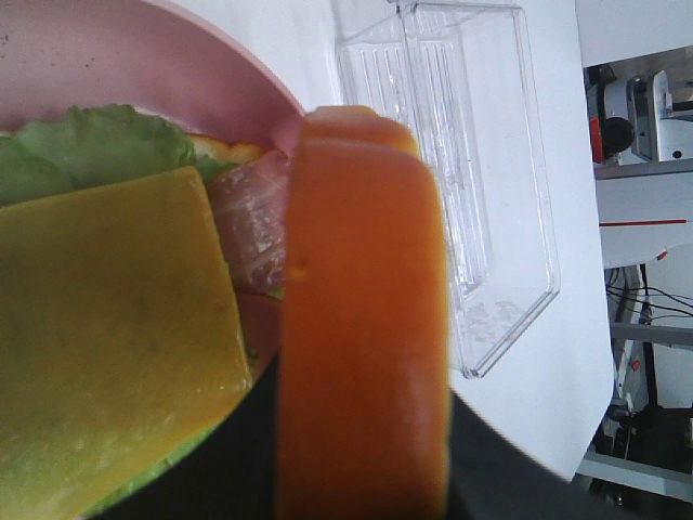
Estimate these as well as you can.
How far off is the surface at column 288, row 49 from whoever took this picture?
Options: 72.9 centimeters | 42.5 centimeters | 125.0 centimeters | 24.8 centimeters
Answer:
24.8 centimeters
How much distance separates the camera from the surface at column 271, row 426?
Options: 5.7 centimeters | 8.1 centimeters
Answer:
8.1 centimeters
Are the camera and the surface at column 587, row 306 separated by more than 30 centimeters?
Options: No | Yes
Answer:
Yes
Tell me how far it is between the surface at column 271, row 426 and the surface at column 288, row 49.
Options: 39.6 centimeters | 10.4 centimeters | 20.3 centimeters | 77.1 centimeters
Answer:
20.3 centimeters
